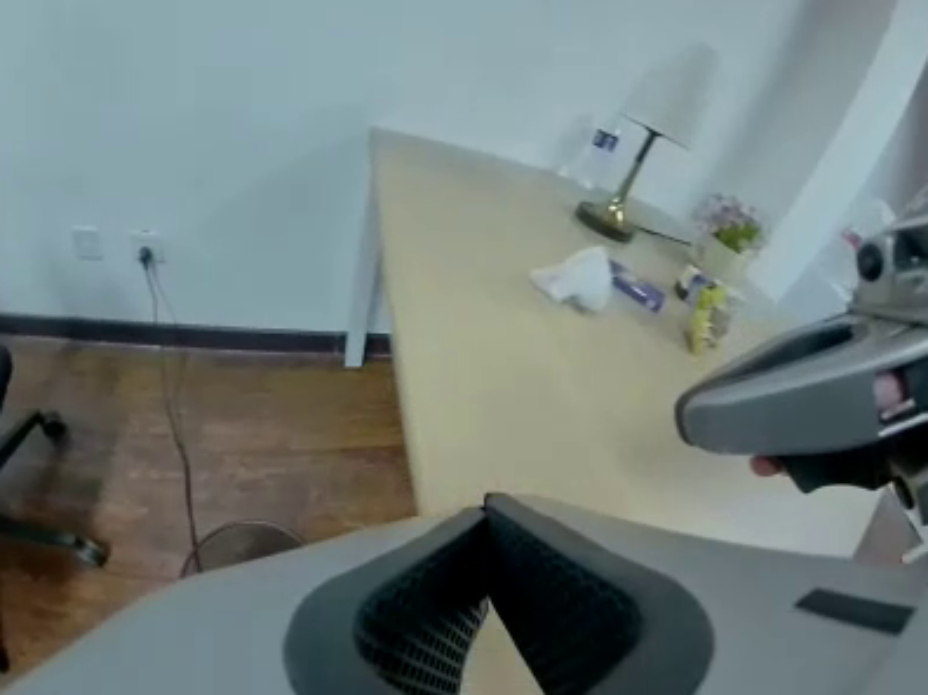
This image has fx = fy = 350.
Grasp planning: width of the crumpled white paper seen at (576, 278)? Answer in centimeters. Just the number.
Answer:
6.8
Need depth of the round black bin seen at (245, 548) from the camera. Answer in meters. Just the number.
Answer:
0.637
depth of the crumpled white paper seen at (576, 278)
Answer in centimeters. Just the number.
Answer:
34.4
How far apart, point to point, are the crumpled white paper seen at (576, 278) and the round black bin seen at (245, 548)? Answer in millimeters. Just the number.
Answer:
892
